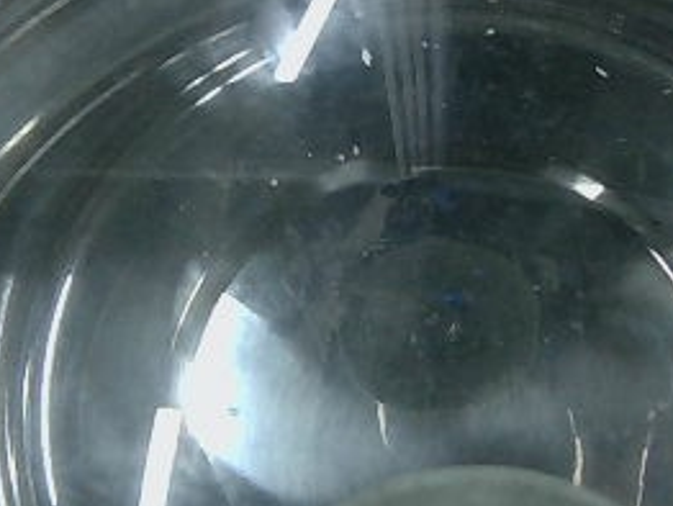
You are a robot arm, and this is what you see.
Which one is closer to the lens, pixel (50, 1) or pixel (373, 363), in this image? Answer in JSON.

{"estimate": "pixel (50, 1)"}

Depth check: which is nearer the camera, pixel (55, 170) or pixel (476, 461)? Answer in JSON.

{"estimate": "pixel (55, 170)"}

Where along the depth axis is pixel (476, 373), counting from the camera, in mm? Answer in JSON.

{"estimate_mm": 240}

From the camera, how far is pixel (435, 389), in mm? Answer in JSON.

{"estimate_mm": 240}

